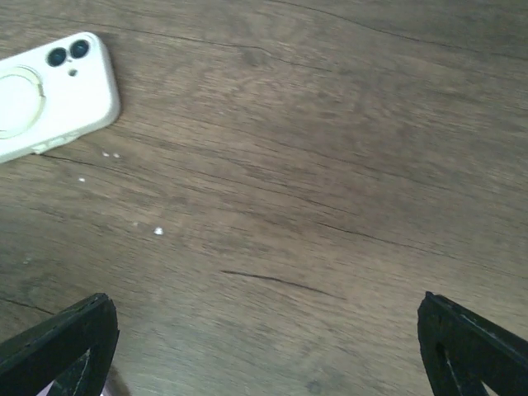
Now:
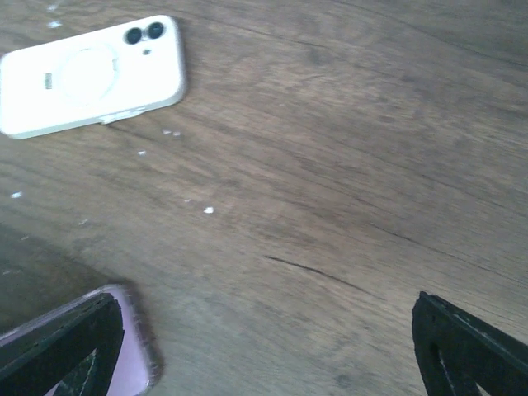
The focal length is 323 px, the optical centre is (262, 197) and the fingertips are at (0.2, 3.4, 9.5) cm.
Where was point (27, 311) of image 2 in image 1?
out of view
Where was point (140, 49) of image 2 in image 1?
[66, 70]
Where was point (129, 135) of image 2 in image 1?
[66, 163]
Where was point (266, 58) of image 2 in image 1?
[199, 66]
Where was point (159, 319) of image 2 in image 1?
[120, 352]
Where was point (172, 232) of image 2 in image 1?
[123, 258]
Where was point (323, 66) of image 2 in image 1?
[259, 67]
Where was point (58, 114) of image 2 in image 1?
out of view
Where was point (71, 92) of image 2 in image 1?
out of view
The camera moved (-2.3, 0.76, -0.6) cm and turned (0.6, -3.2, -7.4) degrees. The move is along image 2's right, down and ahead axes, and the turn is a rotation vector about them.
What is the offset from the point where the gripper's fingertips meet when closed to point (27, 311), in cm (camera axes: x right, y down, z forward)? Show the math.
Match in image 1: out of view, so can't triangulate
Depth by eye ≈ 22.9 cm
Right of the camera ≈ -16.9 cm
Down from the camera ≈ 8.2 cm
From the fingertips = (right, down, depth) − fingertips = (-16.9, 8.2, 22.9) − (0.2, 3.4, 9.5) = (-17.1, 4.8, 13.4) cm
Between the fingers? no
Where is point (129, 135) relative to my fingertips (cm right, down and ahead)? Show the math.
Match in image 1: (66, 163)
Lens distortion: small
With the camera's turn undone = (66, 163) rotated by (-0.6, 3.2, 7.4) degrees = (96, 144)
Disparity in x = 96 − 129 = -33 px
Pixels from centre = 96 − 262 = -166 px
Depth = (focal length × move right − pixels from centre × move ahead) ÷ disparity = (323 × (-2.3) − (-166) × (-0.6)) ÷ (-33) = (-742.9 − 99.6) ÷ (-33) = -842.5 ÷ (-33) = 25.5 cm
Right of the camera = (x − centre x) × depth ÷ focal length = (129 − 262) × 25.5 ÷ 323 = -10.5 cm
Down from the camera = (y − centre y) × depth ÷ focal length = (135 − 197) × 25.5 ÷ 323 = -4.9 cm
From the fingertips = (right, down, depth) − fingertips = (-10.5, -4.9, 25.5) − (0.2, 3.4, 9.5) = (-10.7, -8.3, 16.0) cm
Between the fingers? no
